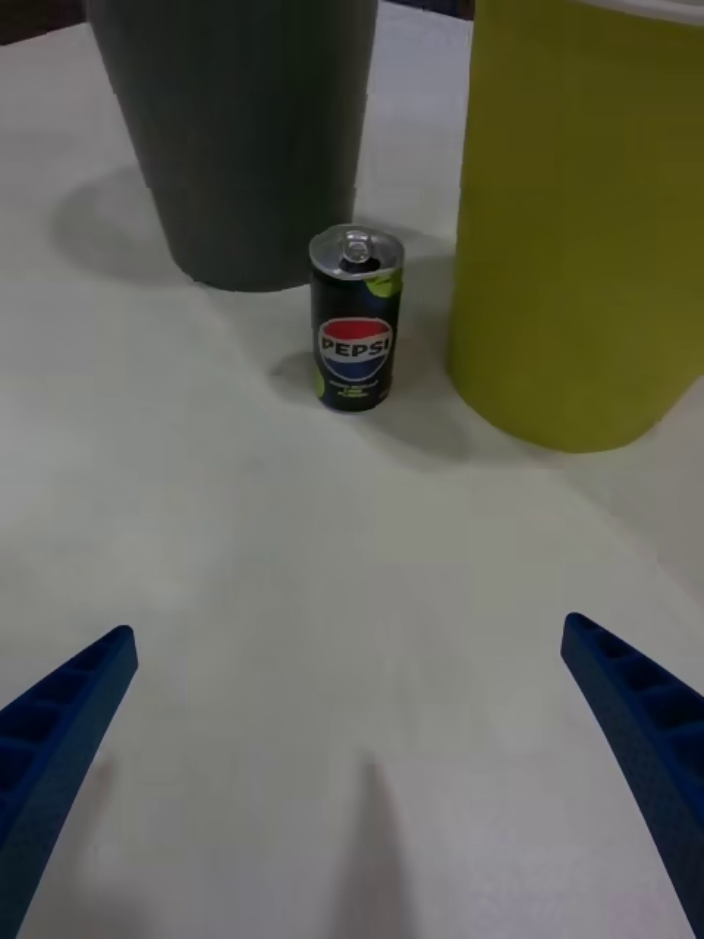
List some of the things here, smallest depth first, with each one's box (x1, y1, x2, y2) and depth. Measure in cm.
1. yellow-green bucket: [450, 0, 704, 452]; 28.4 cm
2. black pepsi can: [309, 224, 405, 412]; 29.8 cm
3. dark gray bucket: [88, 0, 377, 291]; 35.1 cm

